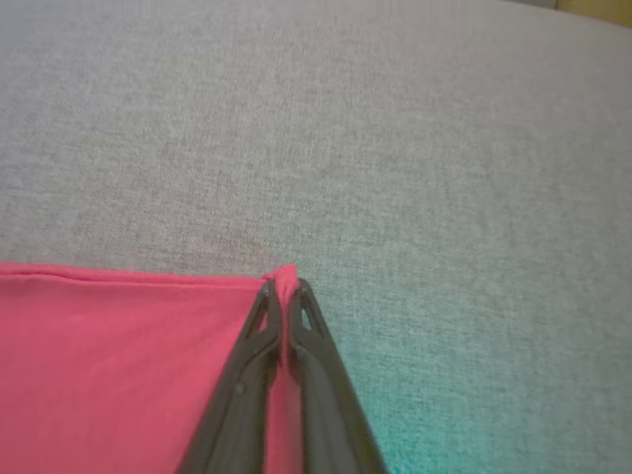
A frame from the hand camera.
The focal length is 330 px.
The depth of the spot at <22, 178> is 11.9 centimetres.
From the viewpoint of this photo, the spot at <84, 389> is 8.9 centimetres away.
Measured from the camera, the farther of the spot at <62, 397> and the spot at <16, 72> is the spot at <16, 72>.
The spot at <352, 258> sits 12.3 centimetres from the camera.
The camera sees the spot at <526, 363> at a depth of 11.6 centimetres.
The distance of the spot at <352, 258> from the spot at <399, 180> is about 4.2 centimetres.
